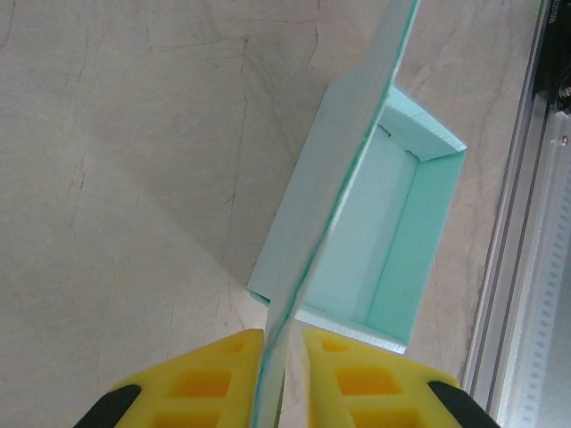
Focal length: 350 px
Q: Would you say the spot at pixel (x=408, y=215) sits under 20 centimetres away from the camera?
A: no
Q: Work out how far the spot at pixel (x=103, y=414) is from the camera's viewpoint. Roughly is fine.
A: It's about 6 centimetres away.
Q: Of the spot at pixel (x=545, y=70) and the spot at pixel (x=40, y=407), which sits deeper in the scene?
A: That's the spot at pixel (x=545, y=70).
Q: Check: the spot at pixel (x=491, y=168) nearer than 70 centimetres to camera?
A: yes
